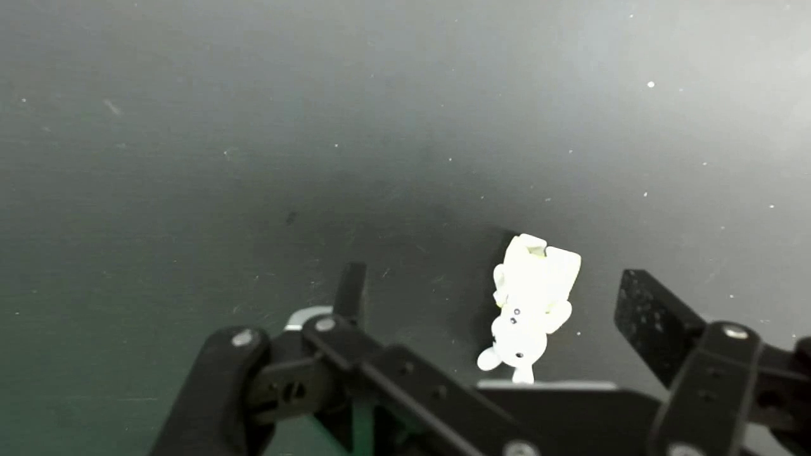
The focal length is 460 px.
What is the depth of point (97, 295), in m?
0.31
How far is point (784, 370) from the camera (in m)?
0.11
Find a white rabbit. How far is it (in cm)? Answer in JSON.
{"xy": [531, 284], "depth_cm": 25.6}
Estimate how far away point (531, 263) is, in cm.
25.6
